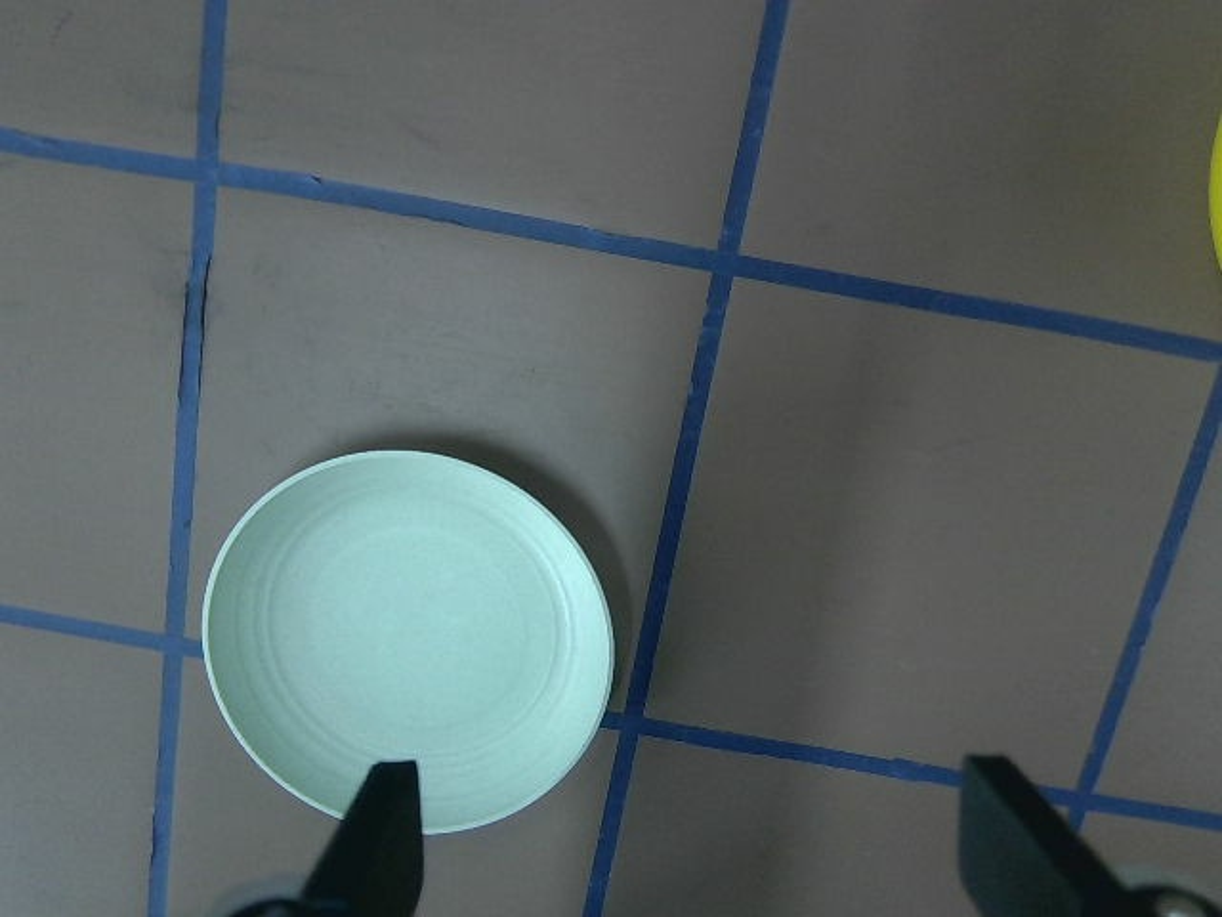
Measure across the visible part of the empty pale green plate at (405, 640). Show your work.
True span ≈ 20.0 cm
Edges: (202, 602), (612, 676)
Apparent span = sqrt((612 - 202)^2 + (676 - 602)^2) = 417 px
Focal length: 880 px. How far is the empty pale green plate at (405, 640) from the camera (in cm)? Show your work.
Depth = focal length * true span / apparent span = 880 * 20.0 / 417 = 42.2 cm
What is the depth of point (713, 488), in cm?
43.2
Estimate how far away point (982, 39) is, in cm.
38.3
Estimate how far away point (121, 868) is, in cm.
49.0
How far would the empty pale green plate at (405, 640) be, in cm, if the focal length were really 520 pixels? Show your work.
Depth = focal length * true span / apparent span = 520 * 20.0 / 417 = 24.9 cm
